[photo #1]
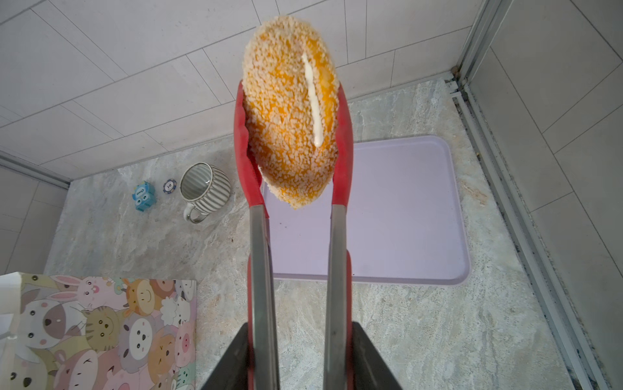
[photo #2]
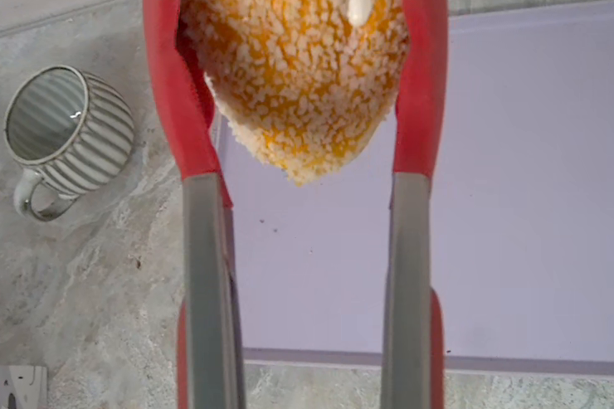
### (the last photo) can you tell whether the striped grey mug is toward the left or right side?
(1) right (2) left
(2)

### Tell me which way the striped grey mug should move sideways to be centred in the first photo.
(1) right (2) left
(1)

